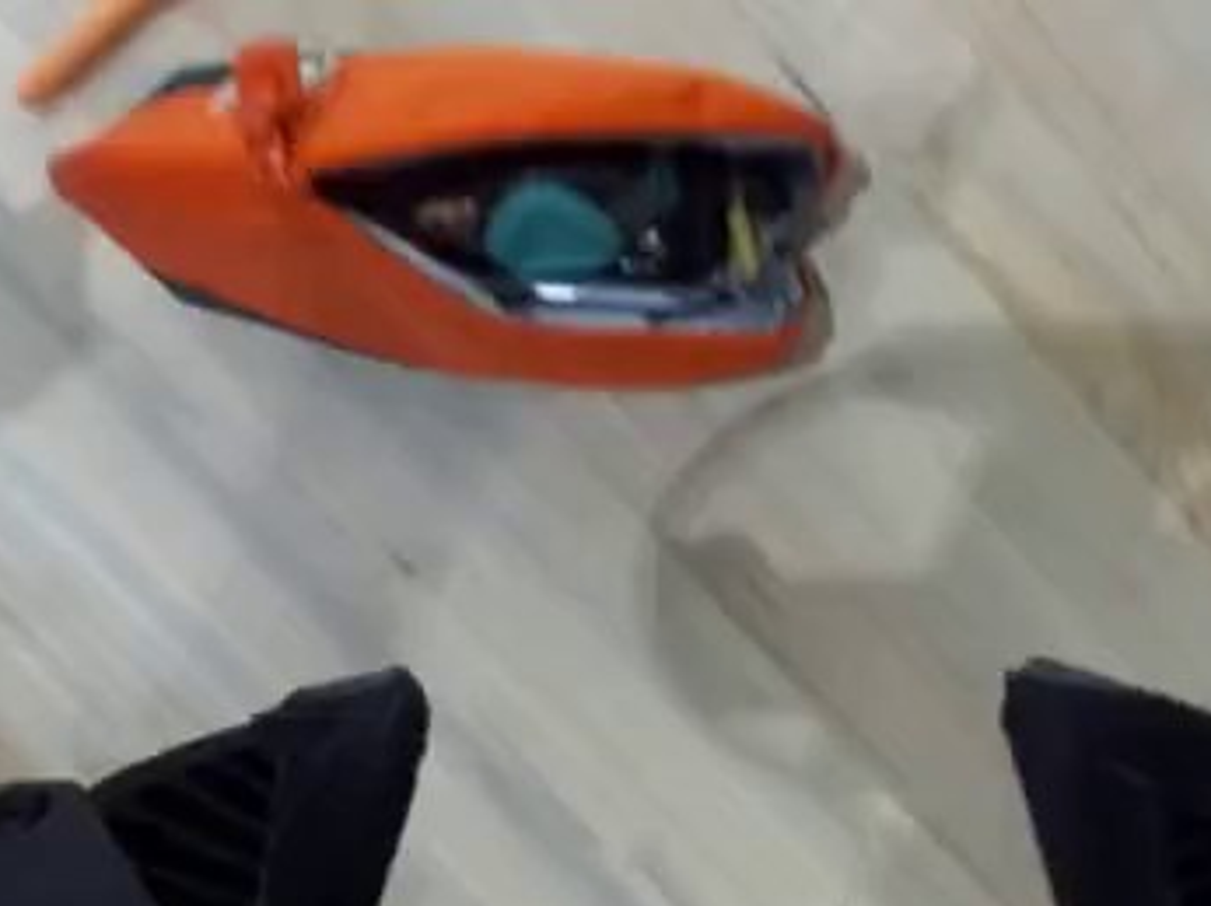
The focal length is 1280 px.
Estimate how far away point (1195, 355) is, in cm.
41.2
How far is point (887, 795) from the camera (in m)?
0.46
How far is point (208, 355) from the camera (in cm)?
45.0
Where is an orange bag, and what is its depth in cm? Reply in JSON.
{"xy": [306, 176], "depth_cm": 33.8}
